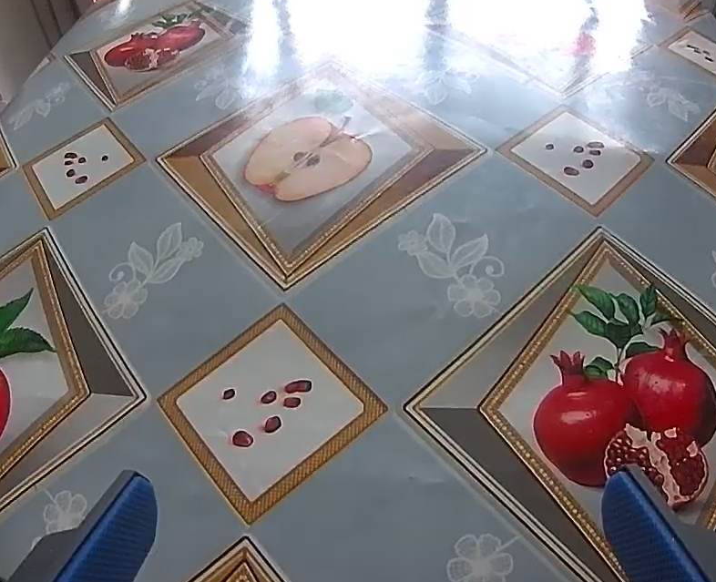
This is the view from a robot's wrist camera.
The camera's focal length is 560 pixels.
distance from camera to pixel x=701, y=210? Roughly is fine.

Around 0.26 metres.

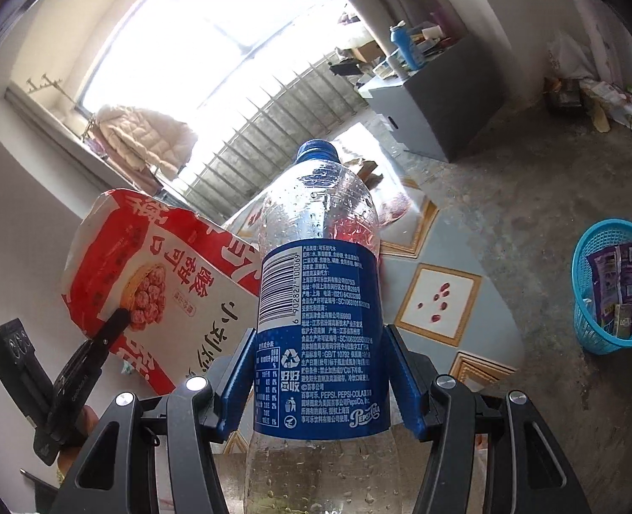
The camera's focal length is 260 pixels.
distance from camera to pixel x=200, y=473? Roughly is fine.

Around 0.04 metres.

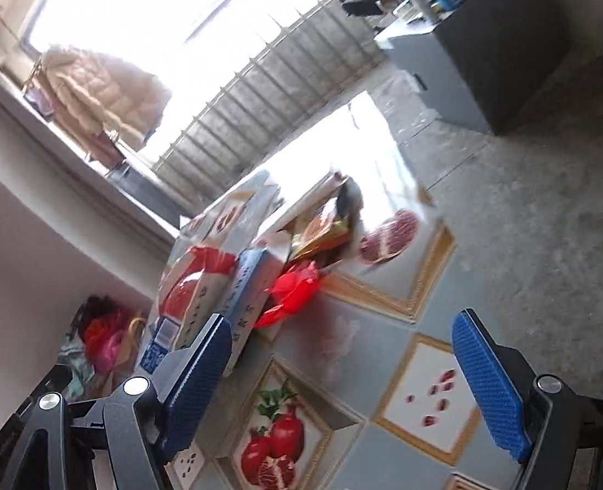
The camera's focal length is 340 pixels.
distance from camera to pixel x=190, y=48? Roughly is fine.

Around 2.06 metres.

